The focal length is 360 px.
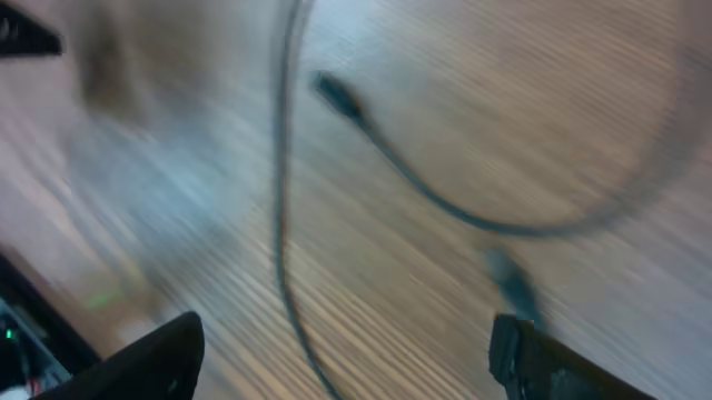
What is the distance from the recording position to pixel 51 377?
29.9 centimetres

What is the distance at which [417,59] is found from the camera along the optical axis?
17.7 centimetres

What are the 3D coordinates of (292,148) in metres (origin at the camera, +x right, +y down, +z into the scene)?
(-0.035, -0.030, 0.210)

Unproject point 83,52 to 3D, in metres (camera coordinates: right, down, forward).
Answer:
(-0.194, -0.106, 0.258)

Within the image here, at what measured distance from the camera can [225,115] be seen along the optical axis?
0.732 ft

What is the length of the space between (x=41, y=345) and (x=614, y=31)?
0.448 metres

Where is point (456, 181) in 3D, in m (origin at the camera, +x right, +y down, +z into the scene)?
(0.052, -0.009, 0.180)

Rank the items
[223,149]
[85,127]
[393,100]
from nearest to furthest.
[393,100], [223,149], [85,127]

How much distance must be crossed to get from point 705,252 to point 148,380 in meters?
0.204

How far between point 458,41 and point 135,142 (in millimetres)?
224

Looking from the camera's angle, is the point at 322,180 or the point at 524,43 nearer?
the point at 524,43

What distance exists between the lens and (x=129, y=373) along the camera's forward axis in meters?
0.064

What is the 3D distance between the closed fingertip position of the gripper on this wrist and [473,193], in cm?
10.9

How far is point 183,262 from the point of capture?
258 mm

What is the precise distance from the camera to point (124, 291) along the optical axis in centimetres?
28.9

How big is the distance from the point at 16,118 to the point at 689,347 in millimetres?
470

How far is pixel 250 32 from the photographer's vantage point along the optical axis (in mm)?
207

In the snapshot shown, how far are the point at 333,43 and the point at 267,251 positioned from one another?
13.0cm

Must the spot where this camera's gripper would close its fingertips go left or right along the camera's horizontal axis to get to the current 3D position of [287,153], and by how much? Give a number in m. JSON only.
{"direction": "left", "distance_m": 0.038}

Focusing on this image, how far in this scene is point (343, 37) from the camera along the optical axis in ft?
0.619

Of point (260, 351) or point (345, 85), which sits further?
point (260, 351)

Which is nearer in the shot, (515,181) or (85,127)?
(515,181)

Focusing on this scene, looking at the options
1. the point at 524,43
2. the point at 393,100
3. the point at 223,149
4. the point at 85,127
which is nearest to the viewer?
the point at 524,43

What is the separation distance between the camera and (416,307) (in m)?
0.199

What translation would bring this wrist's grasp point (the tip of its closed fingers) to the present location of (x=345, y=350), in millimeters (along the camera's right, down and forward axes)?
(-4, 58, 126)

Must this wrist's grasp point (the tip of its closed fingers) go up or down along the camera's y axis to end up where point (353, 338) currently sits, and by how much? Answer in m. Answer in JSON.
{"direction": "down", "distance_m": 0.049}

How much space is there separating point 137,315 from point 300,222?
0.585ft
